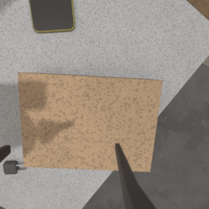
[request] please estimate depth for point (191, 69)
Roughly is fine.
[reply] Approx. 0.27 m.
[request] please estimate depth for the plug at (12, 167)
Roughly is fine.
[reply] Approx. 0.29 m.
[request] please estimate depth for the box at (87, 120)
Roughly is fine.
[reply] Approx. 0.22 m.
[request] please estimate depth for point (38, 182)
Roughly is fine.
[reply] Approx. 0.32 m.
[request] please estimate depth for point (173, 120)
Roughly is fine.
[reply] Approx. 0.29 m.
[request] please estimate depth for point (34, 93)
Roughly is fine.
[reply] Approx. 0.21 m.
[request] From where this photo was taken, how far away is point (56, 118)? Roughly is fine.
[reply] Approx. 0.22 m.
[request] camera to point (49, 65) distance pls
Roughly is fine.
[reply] Approx. 0.27 m.
